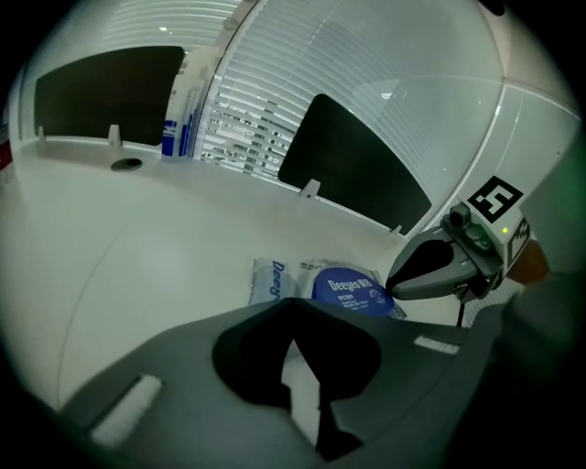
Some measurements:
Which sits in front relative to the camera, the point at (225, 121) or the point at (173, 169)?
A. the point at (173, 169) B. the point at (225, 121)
A
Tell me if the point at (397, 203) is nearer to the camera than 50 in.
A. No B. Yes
B
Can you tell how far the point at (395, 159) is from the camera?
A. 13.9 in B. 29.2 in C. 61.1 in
A
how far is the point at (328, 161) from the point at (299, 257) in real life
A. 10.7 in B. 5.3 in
A
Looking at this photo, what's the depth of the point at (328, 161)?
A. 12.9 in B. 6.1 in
A
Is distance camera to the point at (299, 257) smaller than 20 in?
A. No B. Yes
B
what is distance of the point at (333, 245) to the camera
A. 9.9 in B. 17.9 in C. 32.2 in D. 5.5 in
A
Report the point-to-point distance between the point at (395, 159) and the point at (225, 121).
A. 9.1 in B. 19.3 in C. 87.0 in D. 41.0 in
B
